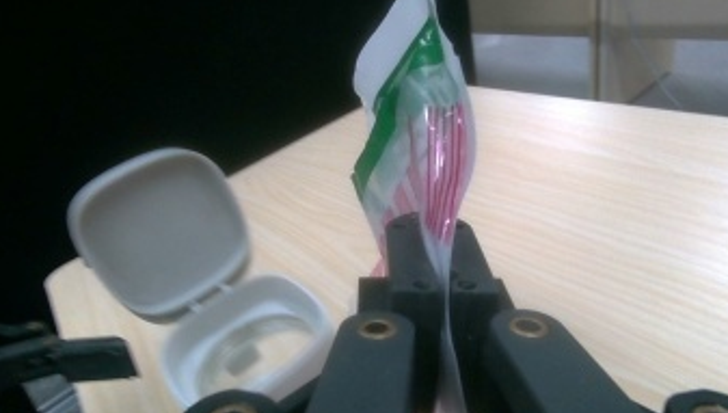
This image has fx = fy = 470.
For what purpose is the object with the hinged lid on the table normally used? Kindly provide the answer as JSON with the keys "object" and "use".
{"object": "hinged-lid container", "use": "storing small items"}

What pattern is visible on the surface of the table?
Light wood grain

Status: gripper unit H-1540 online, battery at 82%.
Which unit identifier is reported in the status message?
Unit H-1540

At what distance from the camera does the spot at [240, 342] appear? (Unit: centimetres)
24.5

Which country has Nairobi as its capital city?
Nairobi is the capital city of Kenya.

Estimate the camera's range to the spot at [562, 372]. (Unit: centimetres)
6.0

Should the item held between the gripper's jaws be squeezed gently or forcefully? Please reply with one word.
Gently

